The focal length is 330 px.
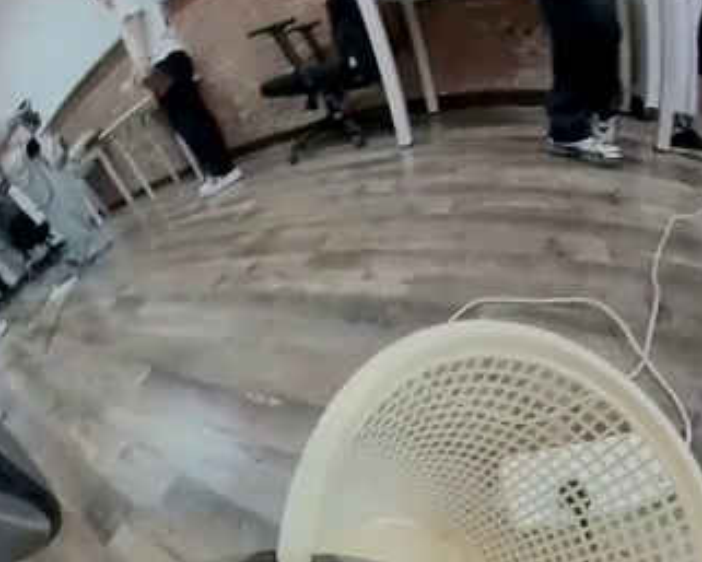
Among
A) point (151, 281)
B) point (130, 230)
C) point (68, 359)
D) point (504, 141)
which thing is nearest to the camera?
point (68, 359)

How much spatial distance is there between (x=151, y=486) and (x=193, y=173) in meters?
3.076

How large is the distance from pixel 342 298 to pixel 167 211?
6.365 feet

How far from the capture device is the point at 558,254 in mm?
697

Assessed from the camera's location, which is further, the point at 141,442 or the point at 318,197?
the point at 318,197

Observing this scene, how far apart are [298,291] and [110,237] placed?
2.331 m

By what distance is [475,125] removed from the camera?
1666 millimetres

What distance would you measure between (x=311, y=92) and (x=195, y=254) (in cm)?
109.0

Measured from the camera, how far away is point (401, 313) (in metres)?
0.652

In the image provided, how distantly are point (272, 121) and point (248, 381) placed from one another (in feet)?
7.829

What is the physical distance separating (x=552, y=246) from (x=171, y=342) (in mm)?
961

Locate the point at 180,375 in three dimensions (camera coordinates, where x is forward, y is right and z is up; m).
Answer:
(0.672, -0.393, -0.200)

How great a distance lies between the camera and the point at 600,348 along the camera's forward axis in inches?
18.75

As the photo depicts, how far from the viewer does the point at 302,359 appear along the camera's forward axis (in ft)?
2.003

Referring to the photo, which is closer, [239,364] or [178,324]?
[239,364]

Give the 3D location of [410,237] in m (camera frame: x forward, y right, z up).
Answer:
(0.889, 0.152, 0.115)

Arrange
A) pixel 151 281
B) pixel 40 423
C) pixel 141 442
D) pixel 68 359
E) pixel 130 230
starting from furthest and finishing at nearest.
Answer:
pixel 130 230 > pixel 151 281 > pixel 68 359 > pixel 40 423 > pixel 141 442

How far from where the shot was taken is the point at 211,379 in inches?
24.80

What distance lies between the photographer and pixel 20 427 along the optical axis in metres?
0.688

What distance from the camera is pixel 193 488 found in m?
0.419

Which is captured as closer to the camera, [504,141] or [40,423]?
[40,423]

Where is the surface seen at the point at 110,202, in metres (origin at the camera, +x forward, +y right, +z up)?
(3.477, -2.798, 1.127)

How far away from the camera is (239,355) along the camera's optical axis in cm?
67.2
